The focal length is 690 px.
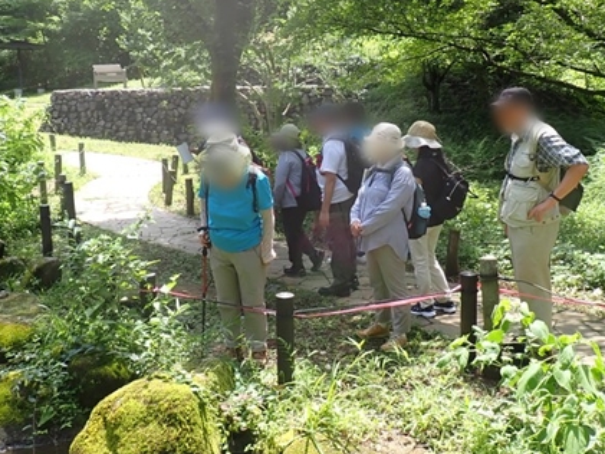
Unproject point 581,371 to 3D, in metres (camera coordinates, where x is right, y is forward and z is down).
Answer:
(1.31, 3.29, 0.68)

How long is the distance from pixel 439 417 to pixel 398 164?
70.3 inches

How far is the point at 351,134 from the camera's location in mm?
6777

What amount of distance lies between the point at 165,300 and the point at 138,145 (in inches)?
665

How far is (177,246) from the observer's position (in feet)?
30.0

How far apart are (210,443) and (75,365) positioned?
129cm

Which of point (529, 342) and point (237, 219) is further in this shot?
point (237, 219)

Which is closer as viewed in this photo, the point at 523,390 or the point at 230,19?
the point at 523,390

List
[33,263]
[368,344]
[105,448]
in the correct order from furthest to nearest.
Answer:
[33,263] > [368,344] > [105,448]

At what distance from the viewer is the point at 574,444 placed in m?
3.13

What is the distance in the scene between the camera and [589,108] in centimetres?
1477

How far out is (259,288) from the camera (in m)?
5.09

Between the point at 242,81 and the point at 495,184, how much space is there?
9.36 m

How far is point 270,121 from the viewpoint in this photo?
17.2 metres

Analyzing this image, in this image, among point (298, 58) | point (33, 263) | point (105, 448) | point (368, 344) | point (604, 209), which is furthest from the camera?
point (298, 58)

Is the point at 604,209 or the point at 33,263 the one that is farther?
the point at 604,209

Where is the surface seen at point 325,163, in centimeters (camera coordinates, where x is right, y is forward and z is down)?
(22, 655, -61)

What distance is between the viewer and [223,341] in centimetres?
533

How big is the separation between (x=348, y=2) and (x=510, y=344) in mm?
5269

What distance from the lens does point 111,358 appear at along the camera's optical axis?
5.00 m

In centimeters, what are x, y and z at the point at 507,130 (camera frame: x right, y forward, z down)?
(135, 454, -64)

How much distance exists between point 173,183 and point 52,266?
4569 mm

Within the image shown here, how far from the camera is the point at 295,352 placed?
505 centimetres
